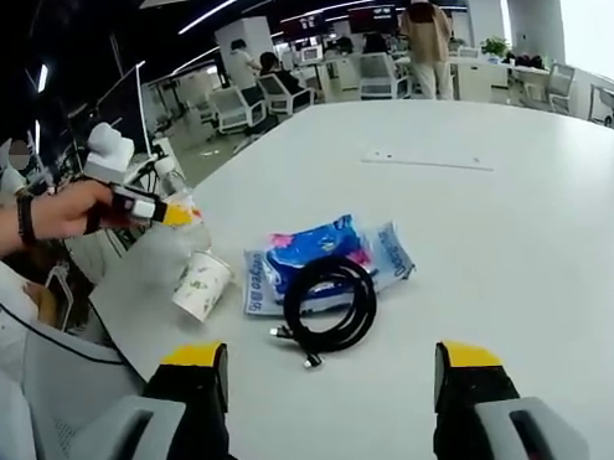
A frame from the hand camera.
The distance from the camera to the spot at (186,153) is 13.4 feet.
Seen from the camera, the spot at (350,308) lies at a depth of 0.9 feet.
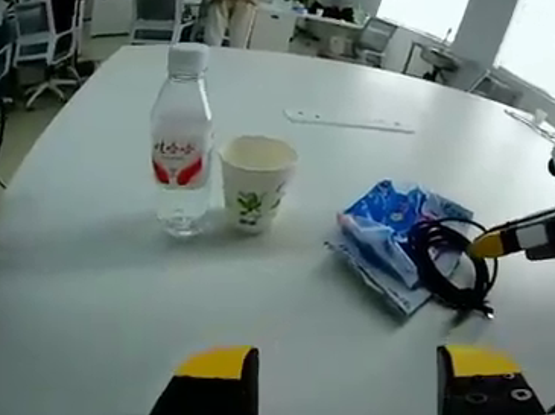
The distance from the camera to the spot at (551,330) is 0.8 feet.
Seen from the camera, the spot at (248,184) lies at a depth of 0.9 feet.
